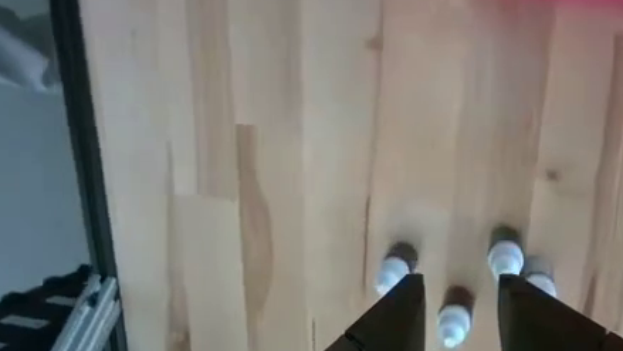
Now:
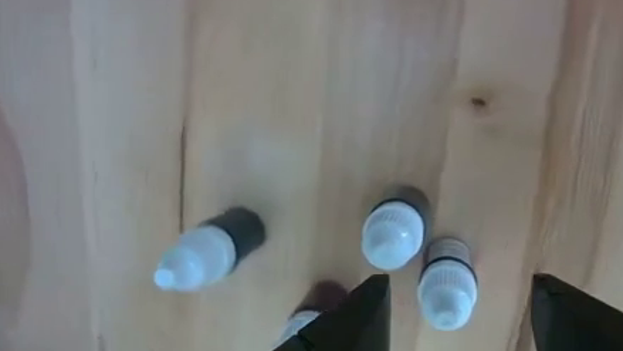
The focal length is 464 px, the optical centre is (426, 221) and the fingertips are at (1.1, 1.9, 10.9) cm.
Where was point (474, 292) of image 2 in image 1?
[556, 293]
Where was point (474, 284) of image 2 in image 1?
[553, 287]
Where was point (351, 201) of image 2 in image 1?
[472, 237]
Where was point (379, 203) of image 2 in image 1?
[494, 241]
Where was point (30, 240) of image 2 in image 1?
[272, 268]
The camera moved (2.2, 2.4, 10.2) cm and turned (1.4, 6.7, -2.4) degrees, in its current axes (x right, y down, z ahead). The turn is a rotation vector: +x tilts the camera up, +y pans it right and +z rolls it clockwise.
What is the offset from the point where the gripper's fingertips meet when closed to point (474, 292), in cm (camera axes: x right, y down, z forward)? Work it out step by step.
Same point in image 1: (556, 293)
Lens distortion: small, but the point shifts too little to triangulate reliably
Estimated depth ≈ 13.7 cm
Right of the camera = (x - centre x) × depth / focal length = (474 - 426) × 13.7 / 464 = 1.4 cm
Down from the camera = (y - centre y) × depth / focal length = (292 - 221) × 13.7 / 464 = 2.1 cm
From the fingertips = (right, down, depth) - fingertips = (1.4, 2.1, 13.7) - (1.1, 1.9, 10.9) = (0.3, 0.2, 2.8) cm
Would closing now pinch that exact spot? no
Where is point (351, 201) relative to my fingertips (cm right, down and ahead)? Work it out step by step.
Same point in image 1: (472, 237)
Lens distortion: small
Corrected for the turn = (472, 237) rotated by (-1.4, -6.7, 2.4) degrees = (417, 249)
Parallax in x = 417 - 351 = 66 px
Pixels from centre = 417 - 426 = -9 px
Depth = (focal length × move right - pixels from centre × move ahead) / parallax = (464 × 2.2 - (-9) × 10.2) / 66 = (1020.8 - (-91.8)) / 66 = 1112.6 / 66 = 16.9 cm
Right of the camera = (x - centre x) × depth / focal length = (351 - 426) × 16.9 / 464 = -2.7 cm
Down from the camera = (y - centre y) × depth / focal length = (201 - 221) × 16.9 / 464 = -0.7 cm
From the fingertips = (right, down, depth) - fingertips = (-2.7, -0.7, 16.9) - (1.1, 1.9, 10.9) = (-3.8, -2.6, 6.0) cm
Would closing now pinch that exact spot? no
